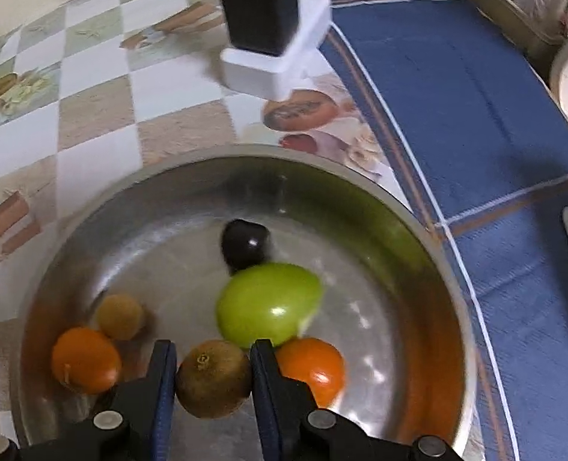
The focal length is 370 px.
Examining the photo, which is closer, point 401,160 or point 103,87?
point 401,160

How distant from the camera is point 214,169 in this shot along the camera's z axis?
0.638 feet

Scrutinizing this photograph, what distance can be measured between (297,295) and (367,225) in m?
0.06

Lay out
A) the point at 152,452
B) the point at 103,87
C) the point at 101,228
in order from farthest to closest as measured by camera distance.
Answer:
the point at 103,87, the point at 101,228, the point at 152,452

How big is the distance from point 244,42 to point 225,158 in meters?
0.09

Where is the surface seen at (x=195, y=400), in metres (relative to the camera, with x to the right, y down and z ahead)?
(-0.025, 0.052, 0.101)

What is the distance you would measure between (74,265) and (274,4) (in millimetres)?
188

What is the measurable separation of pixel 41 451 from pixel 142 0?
1.282 feet

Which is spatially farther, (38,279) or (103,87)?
(103,87)

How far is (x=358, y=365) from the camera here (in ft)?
0.59

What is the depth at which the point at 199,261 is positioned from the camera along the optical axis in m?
0.20

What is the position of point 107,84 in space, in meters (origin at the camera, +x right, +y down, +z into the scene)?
(-0.139, -0.123, 0.261)

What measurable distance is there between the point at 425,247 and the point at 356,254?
0.04m

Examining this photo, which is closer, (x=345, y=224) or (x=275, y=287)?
(x=275, y=287)

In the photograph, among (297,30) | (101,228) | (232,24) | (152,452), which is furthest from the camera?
(297,30)

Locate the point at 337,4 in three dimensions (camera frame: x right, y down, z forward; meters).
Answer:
(0.060, -0.210, 0.297)

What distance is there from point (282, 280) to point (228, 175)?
0.225 feet

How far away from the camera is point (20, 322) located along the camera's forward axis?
0.15m

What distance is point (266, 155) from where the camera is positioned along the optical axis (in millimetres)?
192

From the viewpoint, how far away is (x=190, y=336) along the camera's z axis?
18.5 cm

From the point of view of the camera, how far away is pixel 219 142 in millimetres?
234

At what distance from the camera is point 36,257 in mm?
203

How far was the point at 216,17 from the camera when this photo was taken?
11.40 inches
